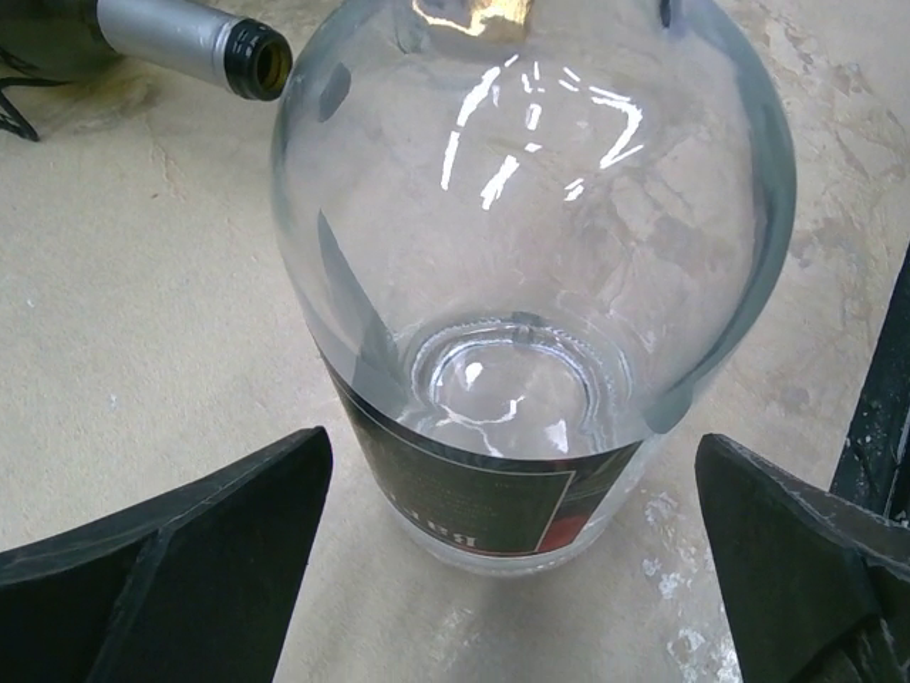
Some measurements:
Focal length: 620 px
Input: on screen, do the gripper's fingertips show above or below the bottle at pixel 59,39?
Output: below
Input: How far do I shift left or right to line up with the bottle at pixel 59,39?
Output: left by 7.4 in
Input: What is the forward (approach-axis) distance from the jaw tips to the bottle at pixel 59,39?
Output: approx. 6.8 in
